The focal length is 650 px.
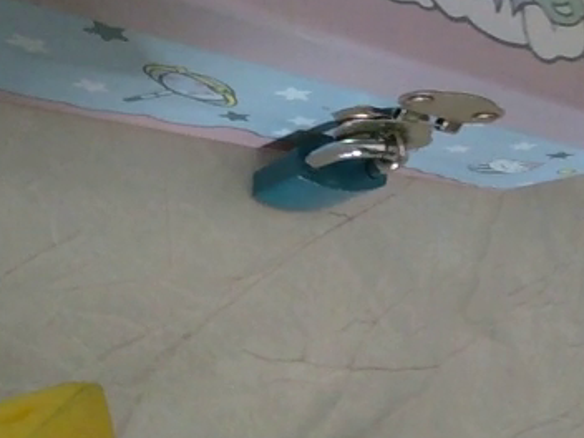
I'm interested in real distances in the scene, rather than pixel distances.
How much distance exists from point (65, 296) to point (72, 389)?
56mm

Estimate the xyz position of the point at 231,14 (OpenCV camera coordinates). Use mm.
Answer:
(-8, -28, 87)

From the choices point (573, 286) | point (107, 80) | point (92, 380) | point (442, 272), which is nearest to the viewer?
point (107, 80)

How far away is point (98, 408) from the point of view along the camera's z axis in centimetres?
9.6

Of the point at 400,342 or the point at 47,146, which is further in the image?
the point at 400,342

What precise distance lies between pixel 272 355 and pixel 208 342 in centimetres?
1.7

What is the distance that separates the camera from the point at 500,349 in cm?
19.9

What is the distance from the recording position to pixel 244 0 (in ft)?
0.281

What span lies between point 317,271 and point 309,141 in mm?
41

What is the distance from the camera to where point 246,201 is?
0.540ft

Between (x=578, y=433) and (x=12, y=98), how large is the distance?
19.3 centimetres

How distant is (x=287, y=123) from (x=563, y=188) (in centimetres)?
12.7

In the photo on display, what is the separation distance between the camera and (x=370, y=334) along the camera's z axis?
0.177 m

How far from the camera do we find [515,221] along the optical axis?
0.209 meters

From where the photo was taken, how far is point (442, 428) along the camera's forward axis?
185mm

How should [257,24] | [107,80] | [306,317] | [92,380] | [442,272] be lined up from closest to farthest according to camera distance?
[257,24] → [107,80] → [92,380] → [306,317] → [442,272]

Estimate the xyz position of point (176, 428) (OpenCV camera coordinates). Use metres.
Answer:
(-0.025, 0.046, 0.151)

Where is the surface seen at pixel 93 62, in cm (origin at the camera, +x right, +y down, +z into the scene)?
(-3.4, -2.7, 11.5)

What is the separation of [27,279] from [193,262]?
0.035 m

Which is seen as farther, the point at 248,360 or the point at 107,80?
the point at 248,360

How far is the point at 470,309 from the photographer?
0.640ft

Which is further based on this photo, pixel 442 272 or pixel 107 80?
pixel 442 272

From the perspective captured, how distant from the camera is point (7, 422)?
0.084m
